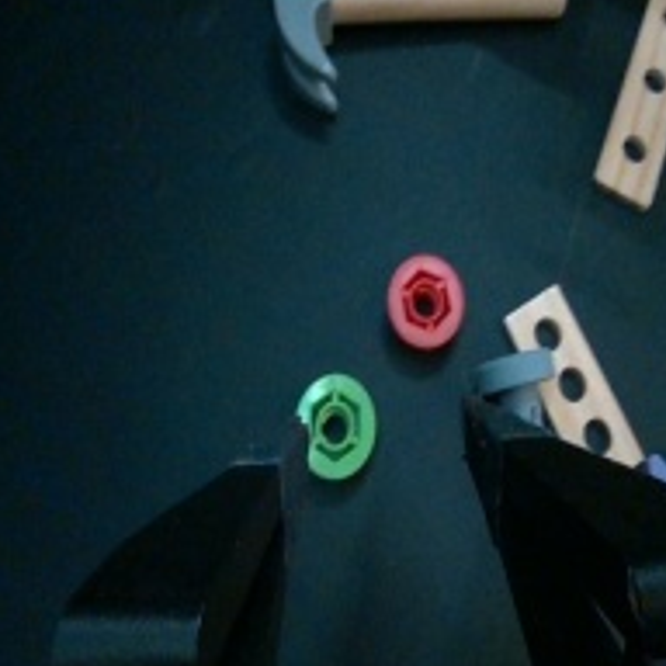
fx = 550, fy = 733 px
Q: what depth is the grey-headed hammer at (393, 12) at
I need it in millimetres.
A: Maybe 248 mm.
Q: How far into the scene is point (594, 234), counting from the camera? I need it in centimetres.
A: Estimated at 22.4 cm.
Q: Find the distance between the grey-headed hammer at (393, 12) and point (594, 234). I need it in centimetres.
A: Estimated: 11.7 cm.
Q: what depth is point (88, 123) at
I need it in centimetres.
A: Around 25.6 cm.
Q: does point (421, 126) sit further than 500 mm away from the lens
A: Nope
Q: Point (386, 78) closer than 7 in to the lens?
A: Nope
